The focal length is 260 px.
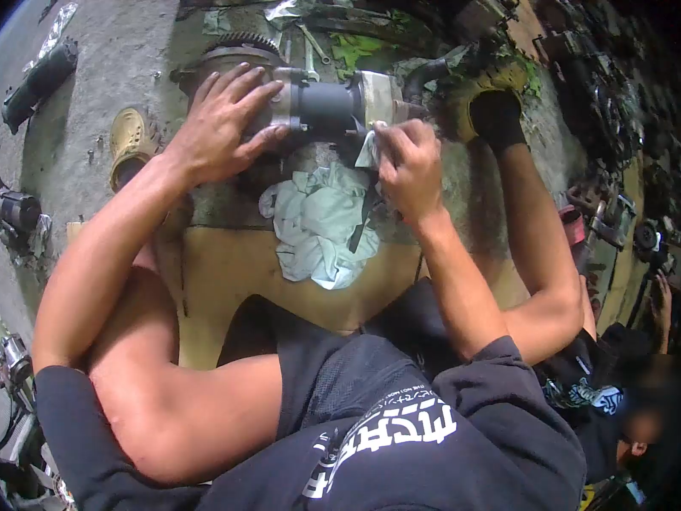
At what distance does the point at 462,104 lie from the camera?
376 mm

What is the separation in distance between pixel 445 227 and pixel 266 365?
0.292 m

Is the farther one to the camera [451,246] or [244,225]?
[244,225]

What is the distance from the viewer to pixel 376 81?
12.44 inches

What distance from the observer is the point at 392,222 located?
1.618 feet

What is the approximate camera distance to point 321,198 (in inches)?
17.05

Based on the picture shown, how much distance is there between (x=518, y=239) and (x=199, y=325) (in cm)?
65.5

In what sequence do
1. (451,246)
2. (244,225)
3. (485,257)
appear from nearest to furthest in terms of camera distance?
(451,246)
(244,225)
(485,257)

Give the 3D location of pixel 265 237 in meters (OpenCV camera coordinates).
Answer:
(-0.138, -0.035, 0.469)

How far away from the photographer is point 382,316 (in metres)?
0.513

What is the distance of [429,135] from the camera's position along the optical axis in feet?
0.960

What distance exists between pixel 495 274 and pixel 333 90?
1.821 feet

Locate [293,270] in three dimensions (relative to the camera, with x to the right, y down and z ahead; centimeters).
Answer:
(-8.5, 2.7, 46.9)

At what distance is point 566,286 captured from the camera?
0.319 m

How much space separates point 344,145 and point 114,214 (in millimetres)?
336

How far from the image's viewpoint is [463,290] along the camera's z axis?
30.4cm

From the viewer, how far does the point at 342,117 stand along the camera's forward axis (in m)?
0.366

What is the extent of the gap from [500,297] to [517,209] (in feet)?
0.974

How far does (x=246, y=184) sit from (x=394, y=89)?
301 mm

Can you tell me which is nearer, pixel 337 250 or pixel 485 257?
pixel 337 250

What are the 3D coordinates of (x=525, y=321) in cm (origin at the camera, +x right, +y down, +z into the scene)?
(31.5, 10.9, 35.1)

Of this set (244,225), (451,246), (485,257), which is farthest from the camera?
(485,257)
